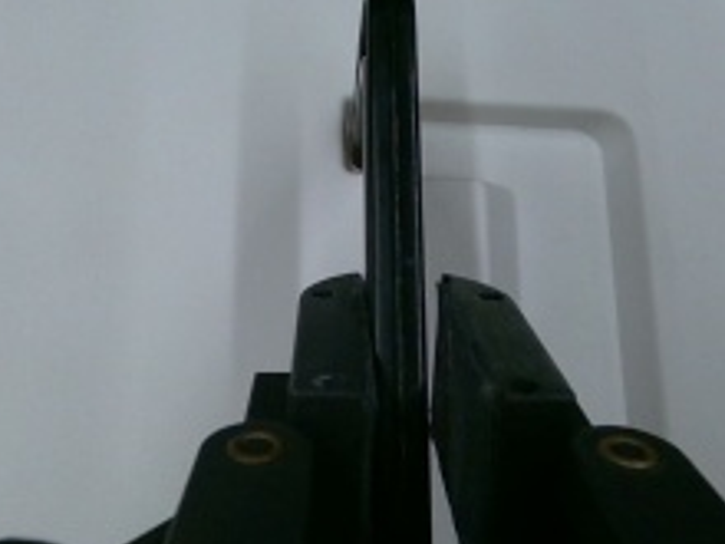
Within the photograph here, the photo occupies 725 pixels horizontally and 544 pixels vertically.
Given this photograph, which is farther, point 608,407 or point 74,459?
point 608,407

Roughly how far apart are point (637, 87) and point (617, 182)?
0.021 metres

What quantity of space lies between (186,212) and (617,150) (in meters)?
0.088

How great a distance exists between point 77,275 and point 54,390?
0.067 feet

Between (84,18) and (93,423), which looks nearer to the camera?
(93,423)

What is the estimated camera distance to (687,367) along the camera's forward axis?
0.137 meters

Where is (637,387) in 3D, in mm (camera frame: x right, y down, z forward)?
(52, 22, 137)

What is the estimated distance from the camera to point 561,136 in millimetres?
149

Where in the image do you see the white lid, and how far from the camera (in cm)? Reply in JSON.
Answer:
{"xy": [110, 215], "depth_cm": 12.8}

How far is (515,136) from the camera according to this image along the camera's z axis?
146mm

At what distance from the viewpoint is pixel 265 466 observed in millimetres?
67

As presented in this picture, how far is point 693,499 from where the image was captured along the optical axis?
2.53 inches

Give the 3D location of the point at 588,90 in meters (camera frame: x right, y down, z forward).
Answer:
(0.046, -0.037, 0.149)

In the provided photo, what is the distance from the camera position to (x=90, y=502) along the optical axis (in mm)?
101

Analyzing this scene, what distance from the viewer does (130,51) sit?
138mm

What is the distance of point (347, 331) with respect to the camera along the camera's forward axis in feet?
0.289

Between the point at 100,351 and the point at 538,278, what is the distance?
8.3 cm

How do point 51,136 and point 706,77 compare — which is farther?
point 706,77

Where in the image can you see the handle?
(390, 146)
